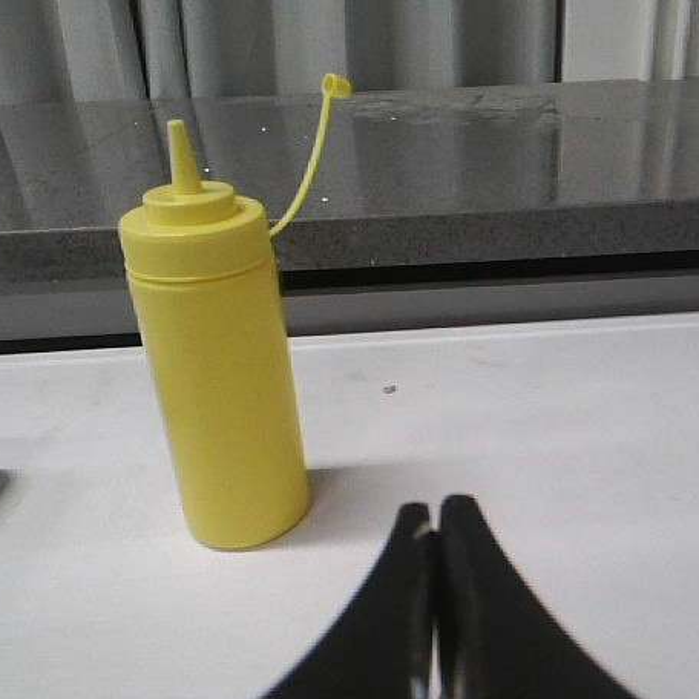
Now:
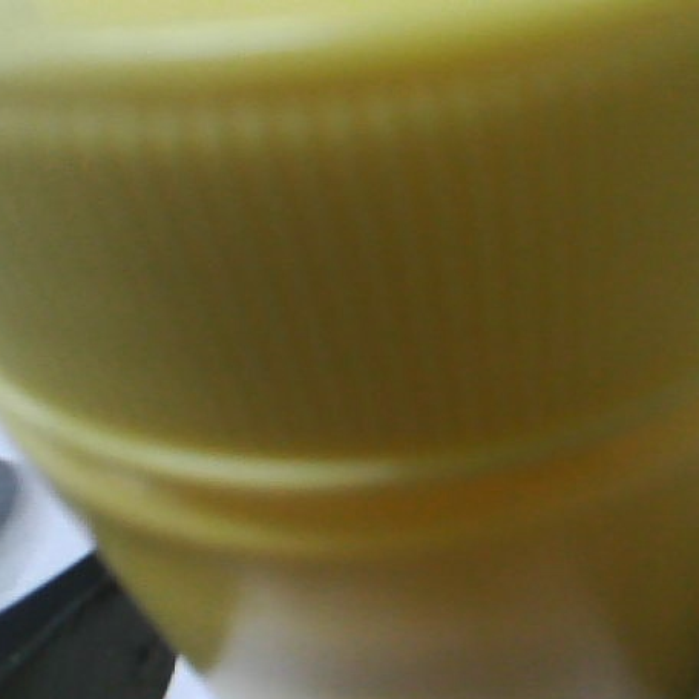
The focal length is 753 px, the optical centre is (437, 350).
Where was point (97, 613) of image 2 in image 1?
on the gripper
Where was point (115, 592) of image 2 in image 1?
on the gripper
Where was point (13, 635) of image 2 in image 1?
on the gripper
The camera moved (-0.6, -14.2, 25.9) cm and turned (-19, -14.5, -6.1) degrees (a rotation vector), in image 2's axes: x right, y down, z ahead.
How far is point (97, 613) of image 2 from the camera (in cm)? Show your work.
In image 1: it moves with the camera, so can't triangulate
Depth ≈ 9.4 cm
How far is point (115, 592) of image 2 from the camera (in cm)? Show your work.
In image 1: it moves with the camera, so can't triangulate
Depth ≈ 9.8 cm
